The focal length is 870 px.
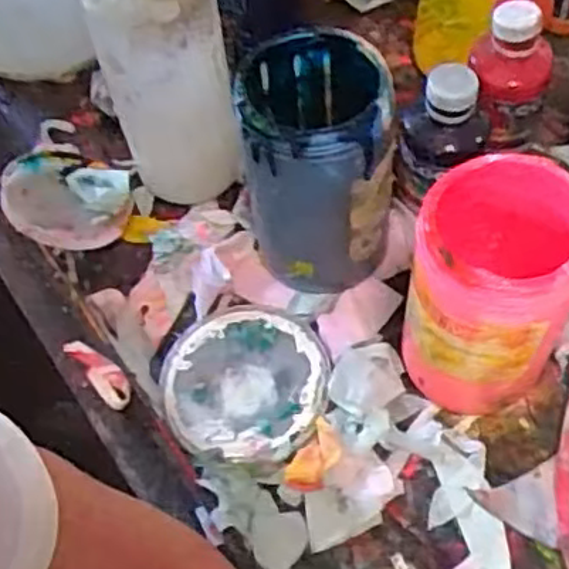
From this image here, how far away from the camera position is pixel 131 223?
2.153ft

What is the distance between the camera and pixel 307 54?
55.0cm

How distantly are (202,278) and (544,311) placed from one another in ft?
0.884

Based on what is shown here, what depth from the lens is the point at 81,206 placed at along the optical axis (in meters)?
0.672

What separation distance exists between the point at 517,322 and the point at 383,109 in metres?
0.146

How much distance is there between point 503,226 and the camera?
0.516 metres

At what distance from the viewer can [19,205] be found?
2.107 feet

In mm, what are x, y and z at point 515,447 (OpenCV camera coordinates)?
(153, 108, 564)

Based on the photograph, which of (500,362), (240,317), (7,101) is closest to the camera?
(500,362)

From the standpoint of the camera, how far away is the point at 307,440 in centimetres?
56.5

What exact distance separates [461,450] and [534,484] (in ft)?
0.166

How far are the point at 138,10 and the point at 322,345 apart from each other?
247mm

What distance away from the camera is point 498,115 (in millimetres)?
623

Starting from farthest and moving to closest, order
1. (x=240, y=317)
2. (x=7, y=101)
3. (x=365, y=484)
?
(x=7, y=101)
(x=240, y=317)
(x=365, y=484)

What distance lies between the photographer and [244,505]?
1.813 ft

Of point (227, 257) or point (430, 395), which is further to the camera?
point (227, 257)

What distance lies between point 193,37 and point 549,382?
0.330m

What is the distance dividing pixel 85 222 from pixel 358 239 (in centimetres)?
20.9

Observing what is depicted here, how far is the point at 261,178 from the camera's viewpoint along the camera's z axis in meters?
0.535

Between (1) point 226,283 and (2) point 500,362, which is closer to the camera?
(2) point 500,362

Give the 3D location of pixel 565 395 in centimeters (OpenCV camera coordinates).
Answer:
(19.0, 7.5, 57.8)

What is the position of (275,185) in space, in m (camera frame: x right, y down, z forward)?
(-0.005, -0.060, 0.532)

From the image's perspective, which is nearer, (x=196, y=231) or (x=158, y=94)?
(x=158, y=94)
